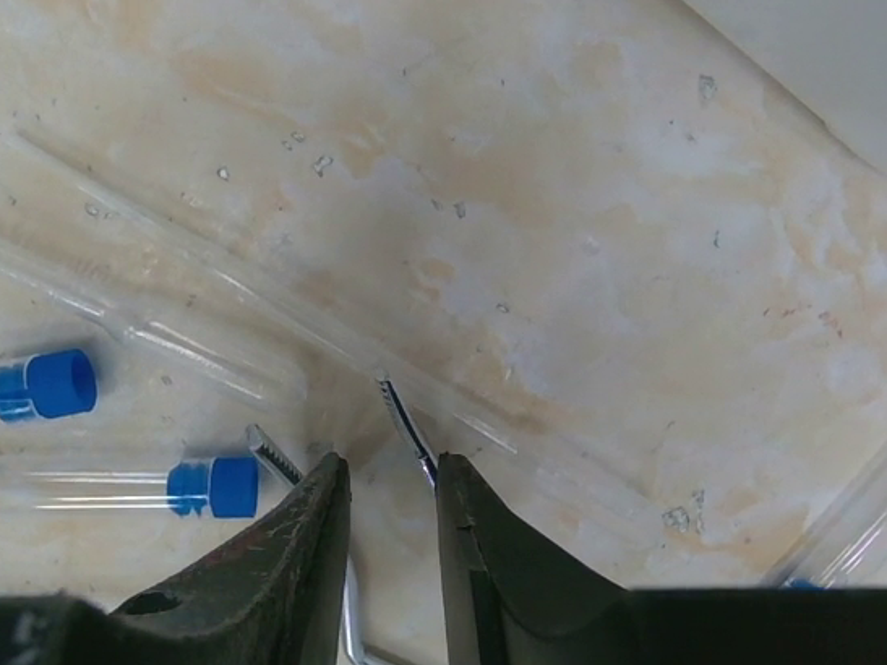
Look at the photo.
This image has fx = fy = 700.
fingertips to the blue-capped tube at (38, 386) (centimetres) = 7.1
